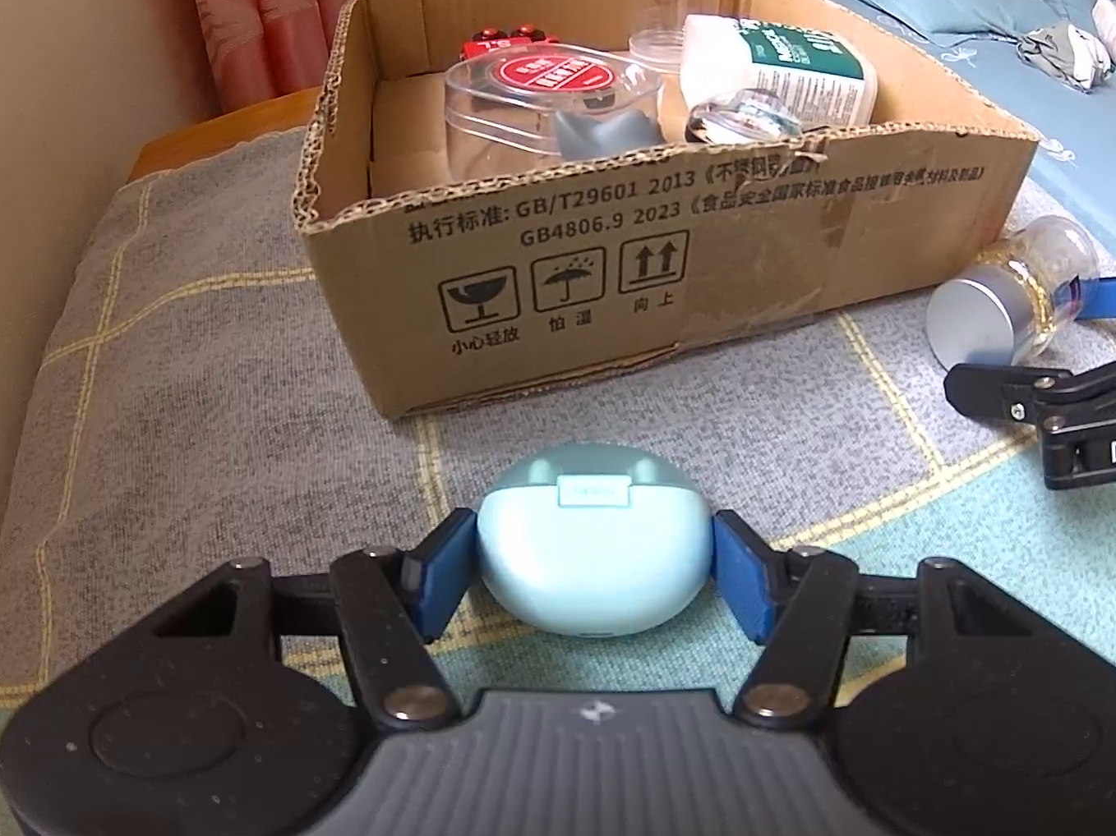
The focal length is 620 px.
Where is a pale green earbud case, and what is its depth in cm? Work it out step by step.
Pixel: (596, 541)
Edge pixels: (477, 540), (712, 540)
Apparent span = 712 - 477 = 235 px
Actual span ~ 5.2 cm
Distance from the camera = focal length * actual span / apparent span = 620 * 5.2 / 235 = 13.7 cm
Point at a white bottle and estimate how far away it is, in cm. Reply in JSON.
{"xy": [777, 65], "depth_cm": 22.9}
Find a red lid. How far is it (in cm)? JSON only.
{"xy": [555, 81], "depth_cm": 19.7}
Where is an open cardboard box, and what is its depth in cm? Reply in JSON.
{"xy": [686, 287], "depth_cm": 17.7}
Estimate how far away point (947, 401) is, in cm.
19.4
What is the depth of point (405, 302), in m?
0.147
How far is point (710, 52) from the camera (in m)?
0.240
